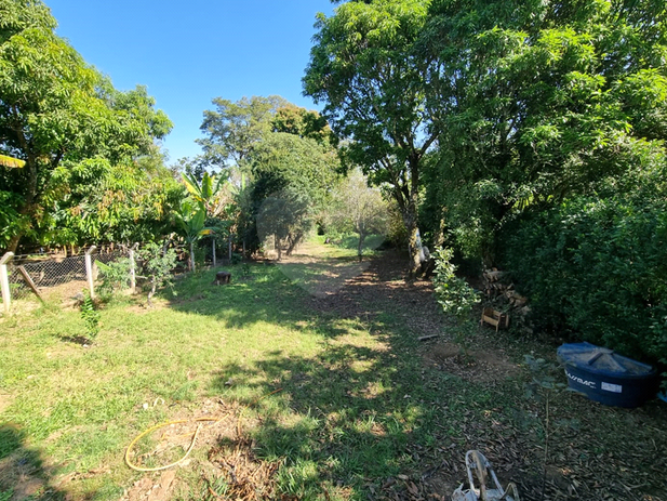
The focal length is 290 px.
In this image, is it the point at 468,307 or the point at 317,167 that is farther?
the point at 317,167

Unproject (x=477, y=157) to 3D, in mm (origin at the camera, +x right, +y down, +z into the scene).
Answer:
(2848, -1866, 5788)

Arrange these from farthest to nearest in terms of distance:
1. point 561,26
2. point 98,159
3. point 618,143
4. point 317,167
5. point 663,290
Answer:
point 317,167 > point 98,159 > point 561,26 > point 618,143 > point 663,290

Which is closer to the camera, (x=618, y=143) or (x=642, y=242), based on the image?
(x=642, y=242)

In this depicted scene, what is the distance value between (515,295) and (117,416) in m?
6.31

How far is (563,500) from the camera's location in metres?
2.22

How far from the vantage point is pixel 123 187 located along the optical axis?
7.96 metres

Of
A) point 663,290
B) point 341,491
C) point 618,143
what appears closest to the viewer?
point 341,491

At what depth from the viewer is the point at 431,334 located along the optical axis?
5474mm

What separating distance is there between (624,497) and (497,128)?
539 centimetres

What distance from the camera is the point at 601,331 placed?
11.8 feet

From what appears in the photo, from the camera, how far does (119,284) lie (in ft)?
23.2

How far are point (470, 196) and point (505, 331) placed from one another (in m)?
2.57

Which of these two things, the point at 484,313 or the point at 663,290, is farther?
the point at 484,313

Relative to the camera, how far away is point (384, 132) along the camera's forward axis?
866 cm

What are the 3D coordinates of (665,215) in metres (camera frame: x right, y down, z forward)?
(3.05, -0.33, 2.75)

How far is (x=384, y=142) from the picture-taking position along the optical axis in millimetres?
8780

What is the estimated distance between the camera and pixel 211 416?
320 cm

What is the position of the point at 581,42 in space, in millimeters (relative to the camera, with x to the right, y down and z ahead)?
(4041, -3411, 4773)

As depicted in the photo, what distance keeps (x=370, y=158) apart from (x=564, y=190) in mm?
5251

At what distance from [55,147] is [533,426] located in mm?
10466

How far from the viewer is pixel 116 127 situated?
751cm

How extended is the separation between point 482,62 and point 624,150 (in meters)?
2.70
